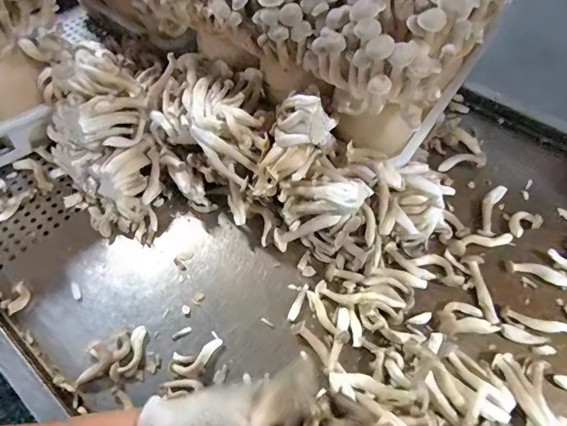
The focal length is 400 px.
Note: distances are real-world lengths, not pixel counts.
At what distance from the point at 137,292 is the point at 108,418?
11.50 inches

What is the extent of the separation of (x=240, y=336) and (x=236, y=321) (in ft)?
0.074

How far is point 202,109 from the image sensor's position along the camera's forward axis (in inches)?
24.02

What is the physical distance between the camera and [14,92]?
0.693m

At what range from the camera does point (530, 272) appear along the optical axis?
1.982ft

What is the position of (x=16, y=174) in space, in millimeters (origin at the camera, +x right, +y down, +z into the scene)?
(-496, -71, 745)

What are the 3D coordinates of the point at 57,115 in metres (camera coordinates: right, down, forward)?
(-0.372, -0.161, 0.662)

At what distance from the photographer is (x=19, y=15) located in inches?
23.85

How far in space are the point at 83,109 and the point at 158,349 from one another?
1.233 ft

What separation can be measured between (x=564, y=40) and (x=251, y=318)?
2.551ft

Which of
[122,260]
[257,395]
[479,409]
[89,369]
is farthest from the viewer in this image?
[122,260]

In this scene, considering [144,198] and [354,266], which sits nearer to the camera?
[354,266]

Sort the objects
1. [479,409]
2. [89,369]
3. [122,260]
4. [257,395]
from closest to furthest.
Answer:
[257,395] → [479,409] → [89,369] → [122,260]

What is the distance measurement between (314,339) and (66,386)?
0.333m

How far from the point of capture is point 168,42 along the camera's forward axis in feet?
2.746

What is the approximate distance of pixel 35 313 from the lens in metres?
0.596

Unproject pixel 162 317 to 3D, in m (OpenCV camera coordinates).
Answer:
(-0.176, 0.152, 0.583)

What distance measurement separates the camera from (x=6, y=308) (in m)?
0.594

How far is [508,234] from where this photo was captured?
25.03 inches

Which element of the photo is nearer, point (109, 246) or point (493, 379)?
point (493, 379)

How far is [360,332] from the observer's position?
0.542 metres

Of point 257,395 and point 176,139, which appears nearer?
point 257,395

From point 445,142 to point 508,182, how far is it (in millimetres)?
129
